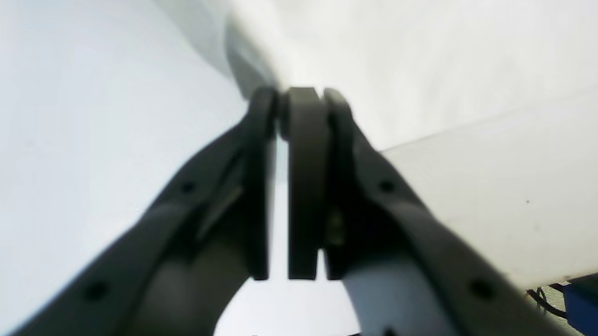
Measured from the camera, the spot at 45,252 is 18.5cm away.
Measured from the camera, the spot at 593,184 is 20.8cm away.
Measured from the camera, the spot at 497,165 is 20.3cm away.
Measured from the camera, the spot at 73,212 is 18.5cm away.
